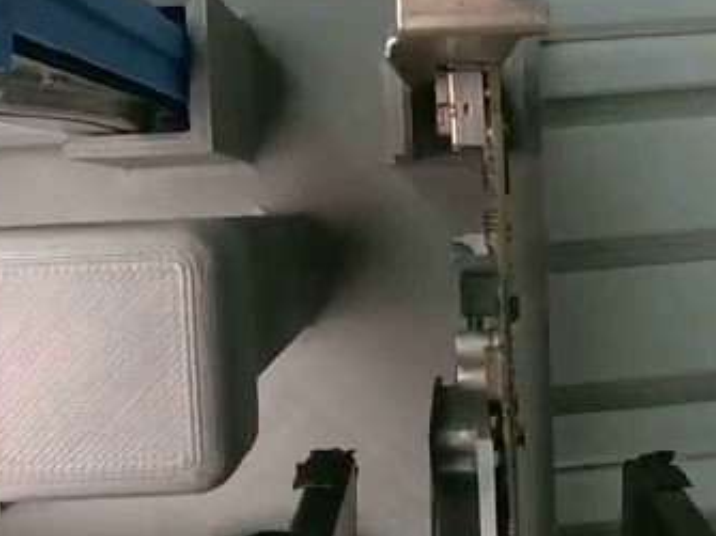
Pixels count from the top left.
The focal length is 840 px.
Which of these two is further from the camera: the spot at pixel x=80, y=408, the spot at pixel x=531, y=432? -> The spot at pixel x=531, y=432
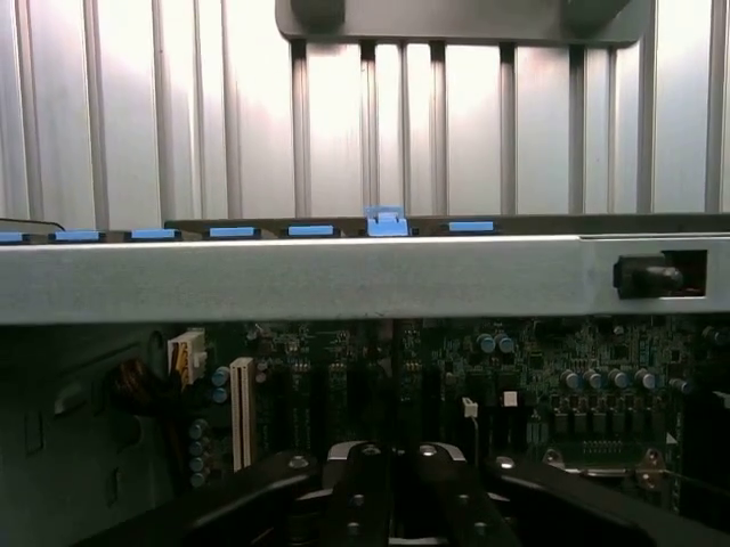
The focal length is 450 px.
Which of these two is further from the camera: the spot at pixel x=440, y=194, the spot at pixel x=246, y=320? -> The spot at pixel x=440, y=194
